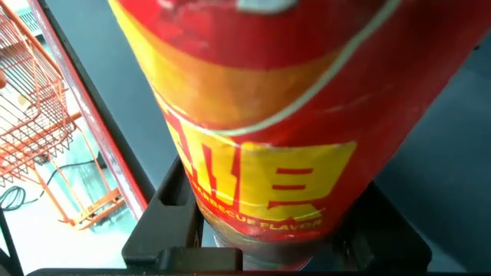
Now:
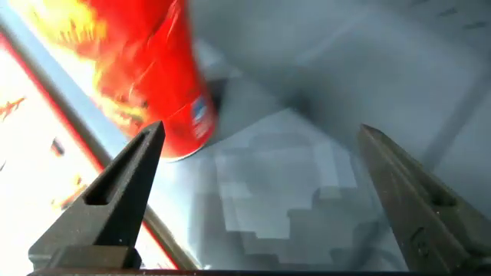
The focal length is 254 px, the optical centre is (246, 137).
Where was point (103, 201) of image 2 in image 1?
on the gripper
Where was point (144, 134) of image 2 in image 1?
on the gripper
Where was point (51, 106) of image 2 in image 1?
[123, 163]
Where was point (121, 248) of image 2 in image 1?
on the gripper
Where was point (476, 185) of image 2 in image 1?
out of view
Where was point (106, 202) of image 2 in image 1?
on the gripper
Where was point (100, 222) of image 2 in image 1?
on the gripper
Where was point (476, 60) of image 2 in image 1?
out of view
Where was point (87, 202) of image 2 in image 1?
on the gripper
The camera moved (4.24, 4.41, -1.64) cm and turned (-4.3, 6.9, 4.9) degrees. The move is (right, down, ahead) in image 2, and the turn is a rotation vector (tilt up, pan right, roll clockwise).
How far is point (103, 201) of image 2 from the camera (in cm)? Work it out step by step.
Match in image 1: it moves with the camera, so can't triangulate
Depth ~ 8.2 cm
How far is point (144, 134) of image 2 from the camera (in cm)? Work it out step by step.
Match in image 1: it moves with the camera, so can't triangulate
Depth ~ 10.8 cm
